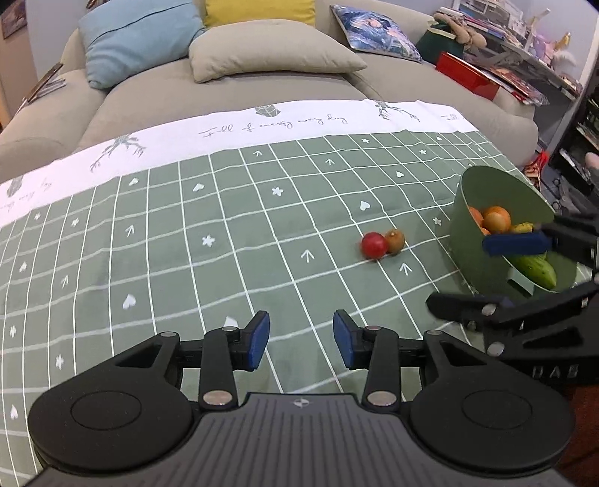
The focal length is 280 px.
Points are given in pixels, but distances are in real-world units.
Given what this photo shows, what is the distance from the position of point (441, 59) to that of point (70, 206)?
1297 mm

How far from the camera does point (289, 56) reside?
1.867 ft

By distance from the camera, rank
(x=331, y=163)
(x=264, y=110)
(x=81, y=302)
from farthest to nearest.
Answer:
(x=264, y=110) → (x=331, y=163) → (x=81, y=302)

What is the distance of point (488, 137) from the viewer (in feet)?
2.582

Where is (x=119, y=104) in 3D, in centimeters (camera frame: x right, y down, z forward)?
(-45.4, -36.5, 52.1)

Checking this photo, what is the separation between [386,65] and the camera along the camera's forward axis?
0.772 metres

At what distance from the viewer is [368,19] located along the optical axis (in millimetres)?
818

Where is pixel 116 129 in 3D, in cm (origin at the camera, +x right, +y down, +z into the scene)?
(-38.2, -24.9, 44.7)

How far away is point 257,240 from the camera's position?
0.964 feet

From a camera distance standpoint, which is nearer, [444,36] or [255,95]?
[255,95]

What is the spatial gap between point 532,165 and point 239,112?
1389 mm

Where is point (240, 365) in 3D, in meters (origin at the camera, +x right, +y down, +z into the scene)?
(-0.023, 0.044, 0.098)

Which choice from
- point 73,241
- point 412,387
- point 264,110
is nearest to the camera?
point 412,387

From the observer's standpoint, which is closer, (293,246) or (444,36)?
(293,246)

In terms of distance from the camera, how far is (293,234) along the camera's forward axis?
11.93 inches

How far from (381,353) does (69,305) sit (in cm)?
30.9

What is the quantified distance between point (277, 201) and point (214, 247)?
0.097 meters

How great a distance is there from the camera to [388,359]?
0.078 meters

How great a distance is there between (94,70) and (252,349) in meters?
1.001

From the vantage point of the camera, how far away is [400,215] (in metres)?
0.338

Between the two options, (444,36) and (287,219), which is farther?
(444,36)

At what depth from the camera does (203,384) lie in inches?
2.57

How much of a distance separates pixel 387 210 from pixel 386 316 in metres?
0.147
